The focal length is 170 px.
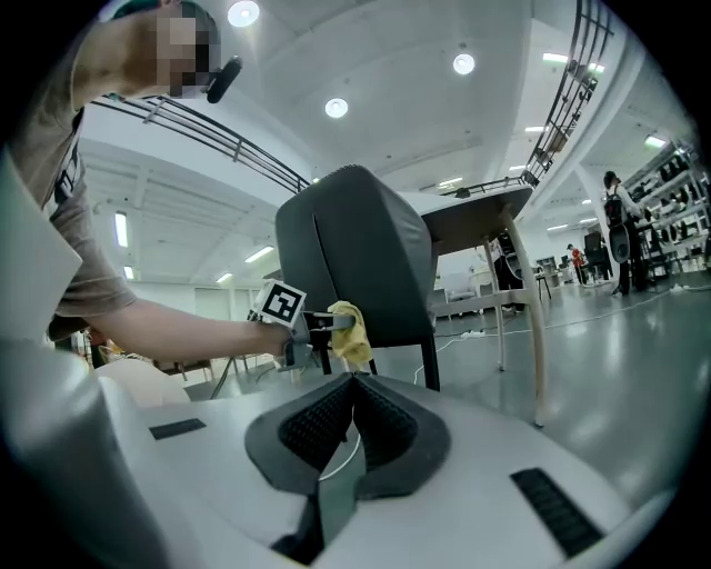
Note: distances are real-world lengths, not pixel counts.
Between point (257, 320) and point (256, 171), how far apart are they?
11.185 feet

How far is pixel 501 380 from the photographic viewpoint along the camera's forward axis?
61.5 cm

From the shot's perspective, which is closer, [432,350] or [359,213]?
[359,213]

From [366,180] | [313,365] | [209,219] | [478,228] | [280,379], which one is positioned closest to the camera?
[366,180]

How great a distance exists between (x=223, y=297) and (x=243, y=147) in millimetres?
5935

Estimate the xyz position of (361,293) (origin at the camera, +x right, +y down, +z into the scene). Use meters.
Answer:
(0.014, 0.013, 0.365)

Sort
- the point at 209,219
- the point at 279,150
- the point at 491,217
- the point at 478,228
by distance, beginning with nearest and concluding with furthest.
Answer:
the point at 491,217
the point at 478,228
the point at 209,219
the point at 279,150

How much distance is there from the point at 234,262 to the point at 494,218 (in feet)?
19.803

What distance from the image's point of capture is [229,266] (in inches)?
188.16

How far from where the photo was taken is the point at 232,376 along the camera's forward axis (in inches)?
59.76

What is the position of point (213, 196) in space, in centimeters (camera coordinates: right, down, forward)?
(-230.1, -150.3, 205.2)

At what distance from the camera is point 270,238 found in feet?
12.570

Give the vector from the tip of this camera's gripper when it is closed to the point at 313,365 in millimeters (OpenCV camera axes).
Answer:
(-420, 745, 1522)

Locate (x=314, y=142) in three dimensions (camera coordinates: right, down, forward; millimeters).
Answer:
(-1180, -4286, 3965)

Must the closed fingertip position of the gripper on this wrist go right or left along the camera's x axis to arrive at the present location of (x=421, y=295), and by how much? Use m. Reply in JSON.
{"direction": "right", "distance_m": 0.140}

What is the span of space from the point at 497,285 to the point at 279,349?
0.990 meters

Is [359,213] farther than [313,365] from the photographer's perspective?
No

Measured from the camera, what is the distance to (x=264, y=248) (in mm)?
3761

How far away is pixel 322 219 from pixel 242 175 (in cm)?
270.3

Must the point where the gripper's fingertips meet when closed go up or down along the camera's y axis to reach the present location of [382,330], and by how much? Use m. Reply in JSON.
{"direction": "down", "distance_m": 0.041}

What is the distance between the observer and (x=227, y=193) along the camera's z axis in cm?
190.8

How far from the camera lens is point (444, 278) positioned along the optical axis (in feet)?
10.751

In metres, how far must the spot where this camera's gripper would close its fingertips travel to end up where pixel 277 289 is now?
0.207

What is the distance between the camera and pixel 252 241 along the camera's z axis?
3746mm

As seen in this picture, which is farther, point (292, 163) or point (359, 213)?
point (292, 163)

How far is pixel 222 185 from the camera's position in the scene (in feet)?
5.599

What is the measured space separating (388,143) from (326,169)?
2436 mm
